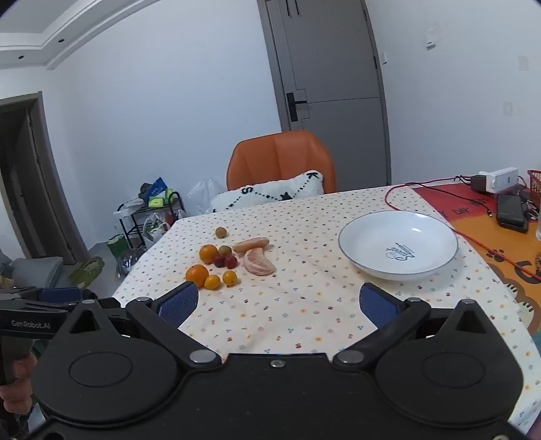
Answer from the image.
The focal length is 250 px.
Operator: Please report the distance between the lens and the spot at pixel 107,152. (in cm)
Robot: 202.2
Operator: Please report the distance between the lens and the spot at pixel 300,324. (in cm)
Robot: 30.9
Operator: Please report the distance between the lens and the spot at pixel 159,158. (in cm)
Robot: 205.7
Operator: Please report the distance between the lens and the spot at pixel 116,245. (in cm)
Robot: 203.5
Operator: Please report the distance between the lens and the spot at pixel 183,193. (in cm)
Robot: 218.9
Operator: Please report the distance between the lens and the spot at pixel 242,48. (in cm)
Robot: 165.6
